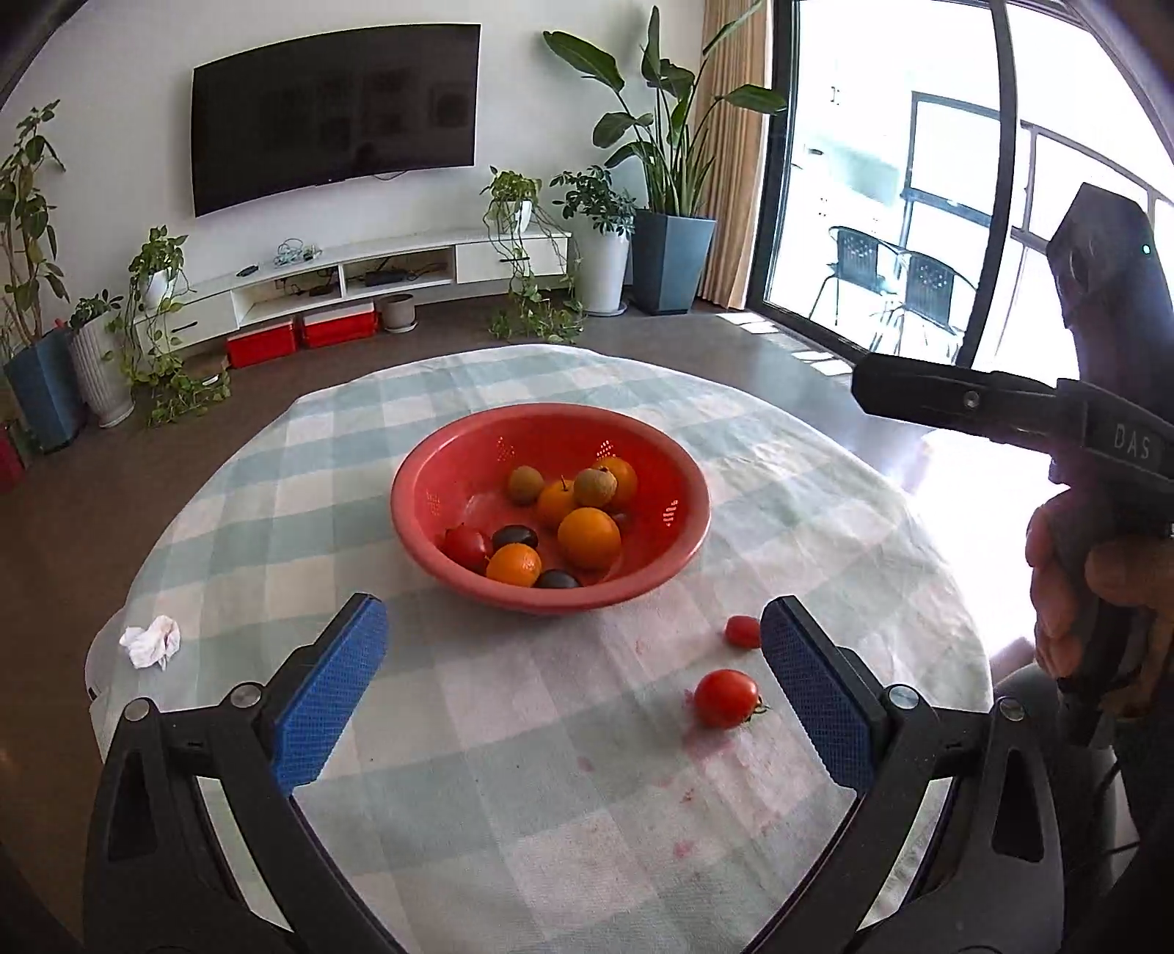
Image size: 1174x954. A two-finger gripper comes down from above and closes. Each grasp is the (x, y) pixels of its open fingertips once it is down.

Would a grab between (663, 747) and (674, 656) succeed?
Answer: No

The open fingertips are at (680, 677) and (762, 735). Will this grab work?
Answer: Yes

